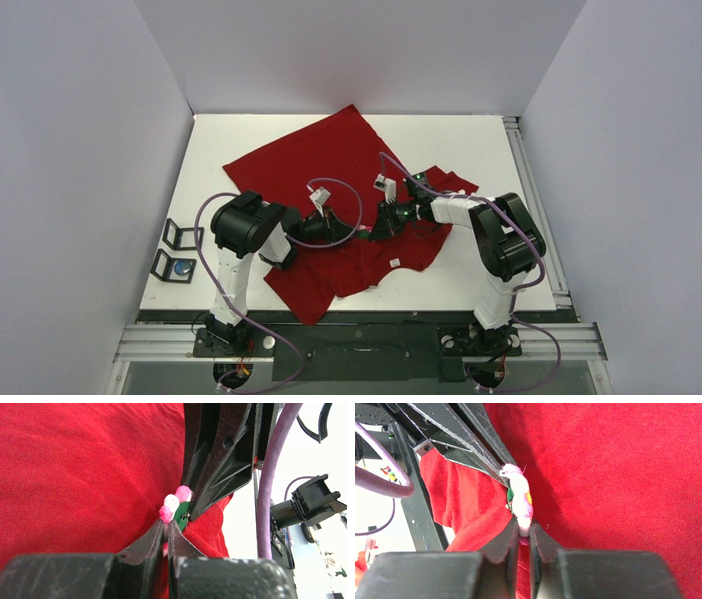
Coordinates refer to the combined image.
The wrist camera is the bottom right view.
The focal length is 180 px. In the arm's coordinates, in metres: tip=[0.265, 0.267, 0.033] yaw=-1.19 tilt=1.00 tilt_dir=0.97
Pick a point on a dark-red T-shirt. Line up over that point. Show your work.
Dark-red T-shirt: at (608, 464)
Spot straight below the gripper: (537, 519)
Error right in the image: about 0.061 m
Error up in the image: about 0.045 m
Image right, in the arm's axes = (cos(yaw), sin(yaw)) = (cos(-1.19), sin(-1.19)) = (0.372, -0.928)
Image up, in the arm's axes = (-sin(yaw), cos(yaw)) = (0.928, 0.372)
Move = error right * image right + error up * image up = 0.061 * (0.372, -0.928) + 0.045 * (0.928, 0.372) = (0.064, -0.040) m
New position = tip + move = (0.265, 0.267) + (0.064, -0.040) = (0.329, 0.227) m
Distance to move = sqrt(0.064^2 + (-0.040)^2) = 0.075 m
Already lined up (within 0.02 m)? 0.075 >= 0.02, so no
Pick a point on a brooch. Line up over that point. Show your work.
Brooch: at (522, 496)
Spot straight below the gripper: (537, 519)
Error right in the image: about 0.014 m (measured parallel to the ground, though from here the point appears left of the landing spot)
Error up in the image: about 0.024 m
Image right, in the arm's axes = (cos(yaw), sin(yaw)) = (cos(-1.19), sin(-1.19)) = (0.372, -0.928)
Image up, in the arm's axes = (-sin(yaw), cos(yaw)) = (0.928, 0.372)
Move = error right * image right + error up * image up = 0.014 * (0.372, -0.928) + 0.024 * (0.928, 0.372) = (0.027, -0.004) m
New position = tip + move = (0.265, 0.267) + (0.027, -0.004) = (0.292, 0.263) m
Distance to move = sqrt(0.027^2 + (-0.004)^2) = 0.027 m
Already lined up (within 0.02 m)? 0.027 >= 0.02, so no
